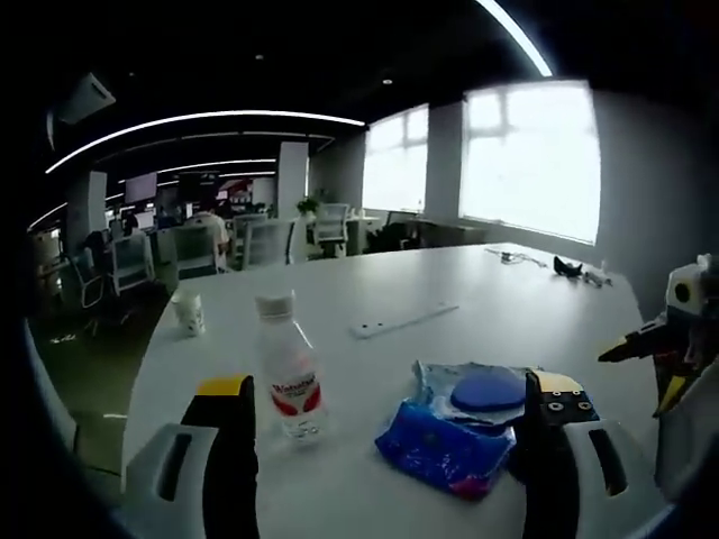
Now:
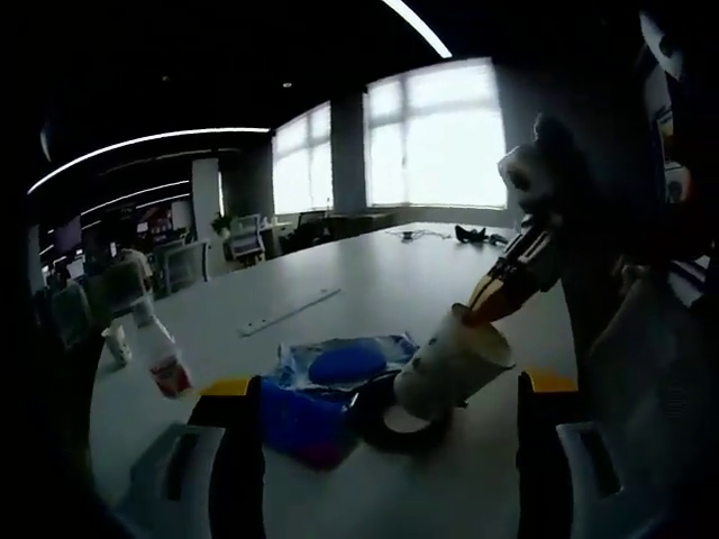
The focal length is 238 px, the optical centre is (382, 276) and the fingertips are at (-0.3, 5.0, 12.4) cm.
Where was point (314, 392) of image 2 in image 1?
[464, 422]
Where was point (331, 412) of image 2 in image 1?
[496, 449]
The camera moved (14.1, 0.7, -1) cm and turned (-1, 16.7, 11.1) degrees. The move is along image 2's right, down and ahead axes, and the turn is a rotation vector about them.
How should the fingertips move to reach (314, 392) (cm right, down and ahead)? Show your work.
Match in image 1: (464, 422)
Lens distortion: too large to triangulate
Estimated depth ≈ 26.6 cm
Right of the camera ≈ -8.6 cm
Down from the camera ≈ 14.6 cm
Offset = (right, down, depth) - fingertips = (-8.6, 14.6, 26.6) - (-0.3, 5.0, 12.4) = (-8.3, 9.6, 14.2) cm
Between the fingers? no
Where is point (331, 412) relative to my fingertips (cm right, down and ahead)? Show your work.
Match in image 1: (496, 449)
Lens distortion: too large to triangulate
Estimated depth ≈ 21.5 cm
Right of the camera ≈ -5.2 cm
Down from the camera ≈ 14.1 cm
Offset = (right, down, depth) - fingertips = (-5.2, 14.1, 21.5) - (-0.3, 5.0, 12.4) = (-4.9, 9.1, 9.1) cm
Between the fingers? no
